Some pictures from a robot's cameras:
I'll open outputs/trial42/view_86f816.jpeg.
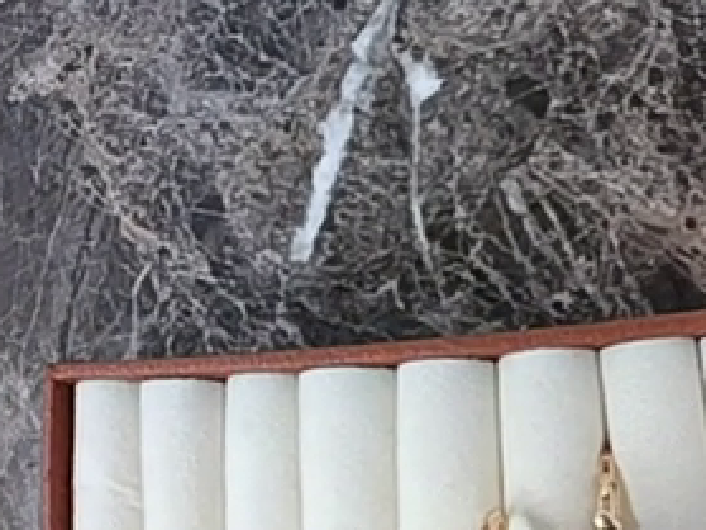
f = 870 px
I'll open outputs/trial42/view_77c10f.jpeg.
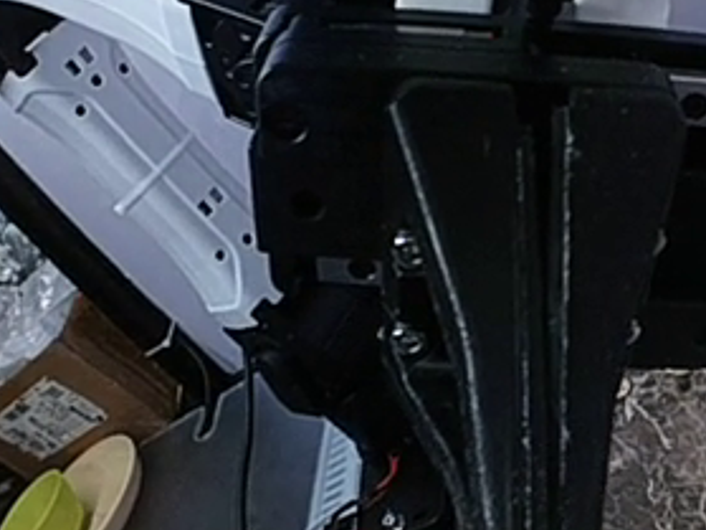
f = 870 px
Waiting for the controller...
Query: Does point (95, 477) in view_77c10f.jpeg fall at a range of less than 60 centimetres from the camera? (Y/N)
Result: N
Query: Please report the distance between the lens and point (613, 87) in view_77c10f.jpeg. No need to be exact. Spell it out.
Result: thirteen centimetres
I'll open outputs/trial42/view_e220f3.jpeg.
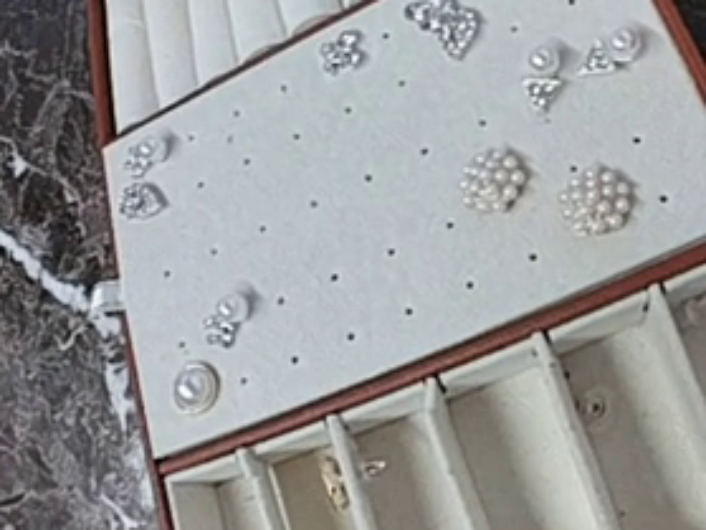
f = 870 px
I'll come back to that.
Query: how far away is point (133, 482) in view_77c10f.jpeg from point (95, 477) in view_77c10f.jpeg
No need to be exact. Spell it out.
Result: nine centimetres
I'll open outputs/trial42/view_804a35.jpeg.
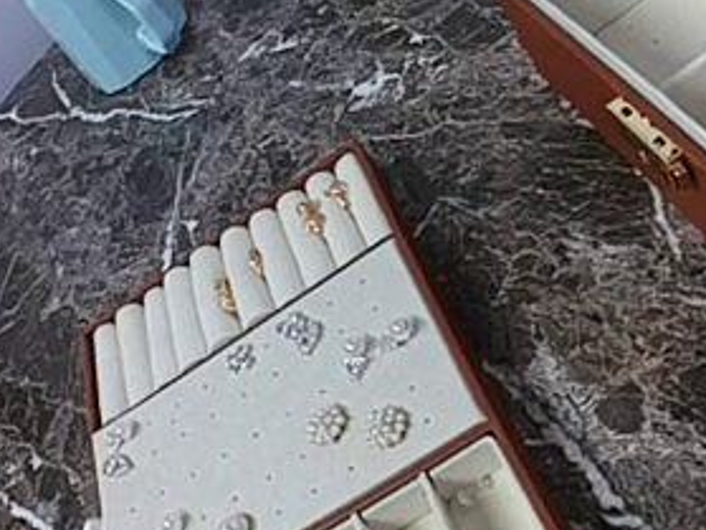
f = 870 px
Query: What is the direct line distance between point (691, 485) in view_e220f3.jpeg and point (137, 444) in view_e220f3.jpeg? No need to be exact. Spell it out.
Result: fifteen centimetres
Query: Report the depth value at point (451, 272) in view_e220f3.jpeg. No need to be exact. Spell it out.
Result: eighteen centimetres
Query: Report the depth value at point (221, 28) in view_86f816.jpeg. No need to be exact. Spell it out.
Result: nineteen centimetres
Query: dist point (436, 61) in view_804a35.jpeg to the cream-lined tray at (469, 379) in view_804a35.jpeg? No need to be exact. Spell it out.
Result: nineteen centimetres
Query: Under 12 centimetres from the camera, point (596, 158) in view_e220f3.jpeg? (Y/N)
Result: N
